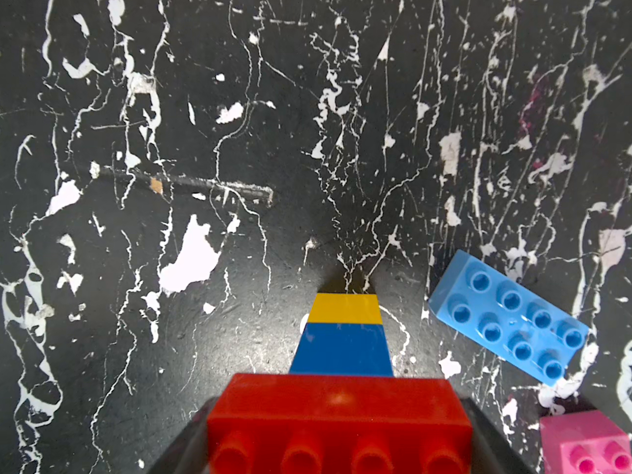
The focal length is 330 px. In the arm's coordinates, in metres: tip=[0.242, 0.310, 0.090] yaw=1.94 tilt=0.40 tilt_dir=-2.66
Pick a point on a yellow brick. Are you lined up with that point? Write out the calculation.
Yellow brick: at (345, 309)
Going straight down, the gripper lands at: (346, 413)
Gap right in the picture ≈ -0.003 m
Gap up in the picture ≈ 0.011 m
Picture right, in the arm's axes = (cos(yaw), sin(yaw)) = (cos(1.94), sin(1.94)) = (-0.361, 0.933)
Picture up, in the arm's axes = (-sin(yaw), cos(yaw)) = (-0.933, -0.361)
Move = gap right × picture right + gap up × picture up = -0.003 × (-0.361, 0.933) + 0.011 × (-0.933, -0.361) = (-0.009, -0.007) m
Goal = tip + move = (0.242, 0.310) + (-0.009, -0.007) = (0.233, 0.303) m
Distance to move = √((-0.009)² + (-0.007)²) = 0.011 m
Lined up (within 0.02 m)? 0.011 < 0.02, so yes
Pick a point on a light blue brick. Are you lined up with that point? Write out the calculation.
Light blue brick: at (510, 319)
Going straight down, the gripper lands at: (346, 413)
Gap right in the picture ≈ 0.073 m
Gap up in the picture ≈ 0.007 m
Picture right, in the arm's axes = (cos(yaw), sin(yaw)) = (cos(1.94), sin(1.94)) = (-0.361, 0.933)
Picture up, in the arm's axes = (-sin(yaw), cos(yaw)) = (-0.933, -0.361)
Move = gap right × picture right + gap up × picture up = 0.073 × (-0.361, 0.933) + 0.007 × (-0.933, -0.361) = (-0.033, 0.066) m
Goal = tip + move = (0.242, 0.310) + (-0.033, 0.066) = (0.209, 0.376) m
Distance to move = √((-0.033)² + 0.066²) = 0.074 m
Lined up (within 0.02 m)? 0.074 ≥ 0.02, so no
